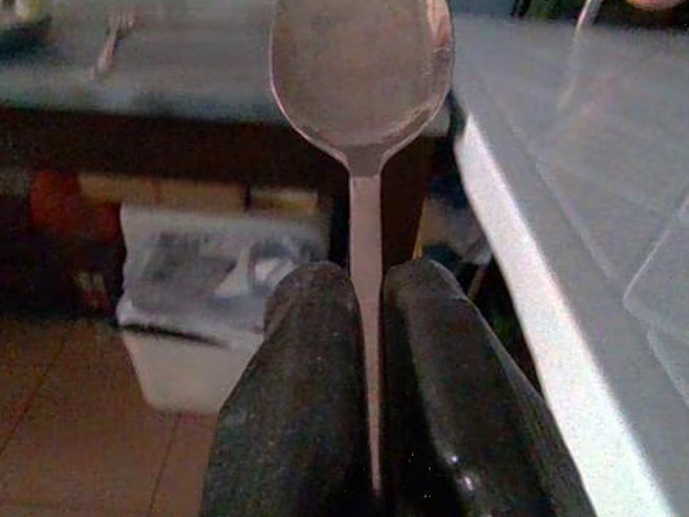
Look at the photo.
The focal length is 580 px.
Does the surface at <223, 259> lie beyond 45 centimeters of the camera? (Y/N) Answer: Y
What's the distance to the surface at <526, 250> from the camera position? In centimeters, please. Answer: 31 centimeters
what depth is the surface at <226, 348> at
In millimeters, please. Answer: 906 millimeters
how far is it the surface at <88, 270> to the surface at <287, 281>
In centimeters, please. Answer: 116 centimeters
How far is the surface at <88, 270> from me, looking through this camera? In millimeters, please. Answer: 1141 millimeters
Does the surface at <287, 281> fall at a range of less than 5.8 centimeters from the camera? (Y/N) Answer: N
